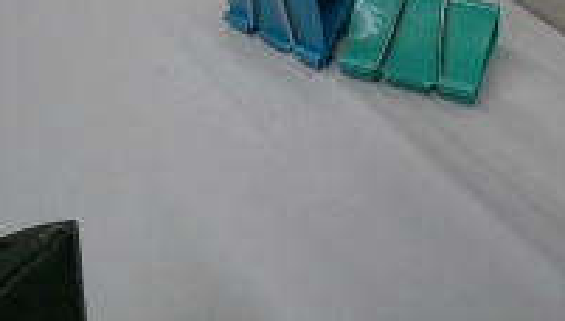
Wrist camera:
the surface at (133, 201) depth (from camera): 0.171 m
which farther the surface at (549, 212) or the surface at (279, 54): the surface at (279, 54)
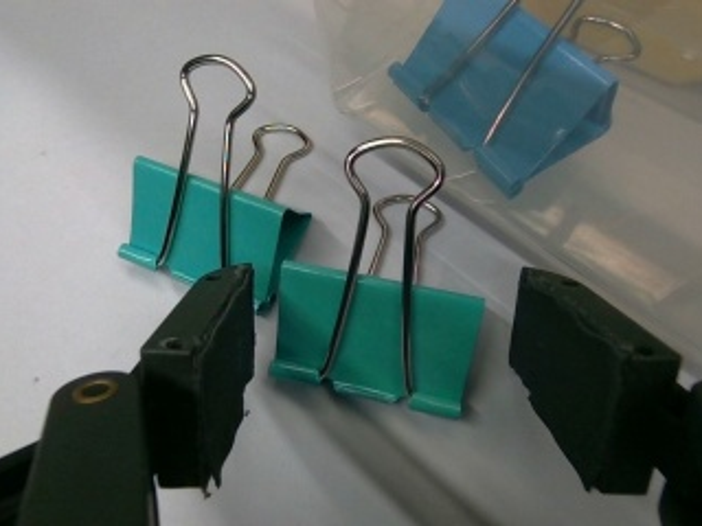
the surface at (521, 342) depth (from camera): 0.088 m
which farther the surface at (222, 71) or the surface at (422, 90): the surface at (222, 71)
